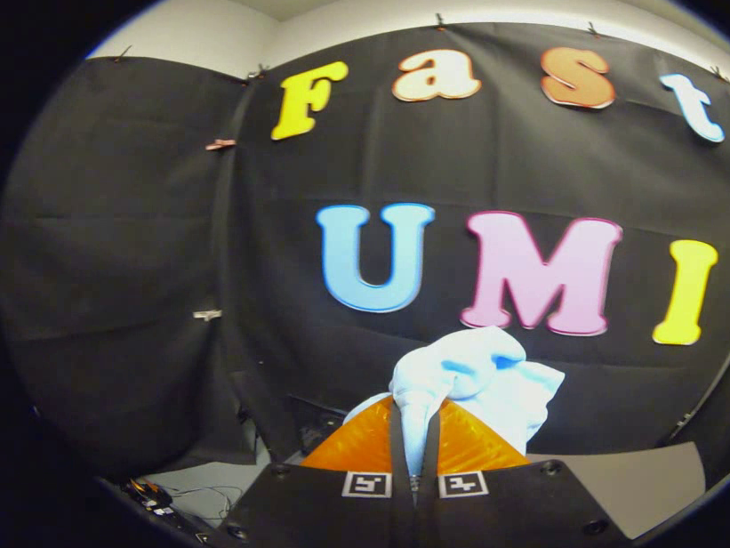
Pixel x=220, y=224 has a depth from the camera of 1.022 m.
Pixel x=356, y=270 sits 0.786 m from the camera.
The camera sees pixel x=341, y=134 at a depth of 0.774 m.
Pixel x=297, y=156 sits 0.859 m from the camera.
Pixel x=266, y=415 lies at roughly 1.104 m from the camera.
The z-distance from the camera to pixel x=453, y=207 is 0.646 m.
